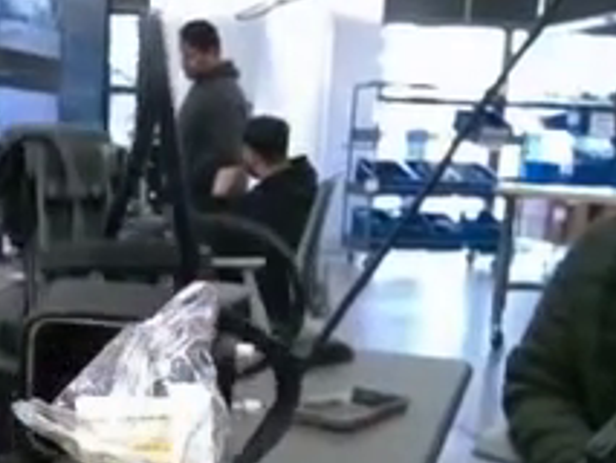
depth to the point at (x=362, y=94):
5.63 meters
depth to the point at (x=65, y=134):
0.52 meters
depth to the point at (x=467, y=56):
5.84 meters
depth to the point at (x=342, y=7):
5.78 meters
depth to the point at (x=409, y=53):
5.78 meters
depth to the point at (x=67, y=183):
0.49 meters
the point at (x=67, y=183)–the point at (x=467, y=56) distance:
5.52 meters
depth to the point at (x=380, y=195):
5.65 meters
